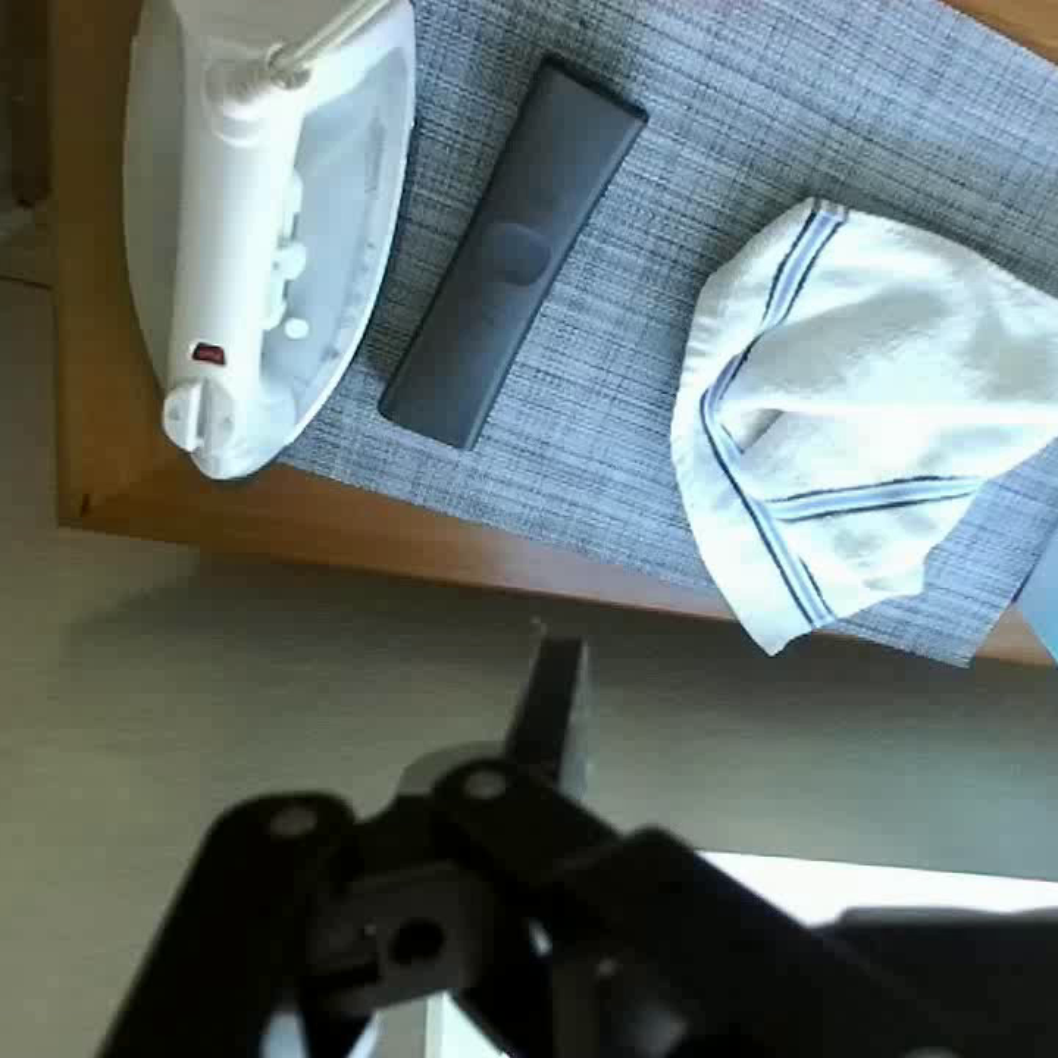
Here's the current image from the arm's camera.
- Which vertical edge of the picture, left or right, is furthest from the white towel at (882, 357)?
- Left
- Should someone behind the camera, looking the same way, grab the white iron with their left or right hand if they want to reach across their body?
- Right
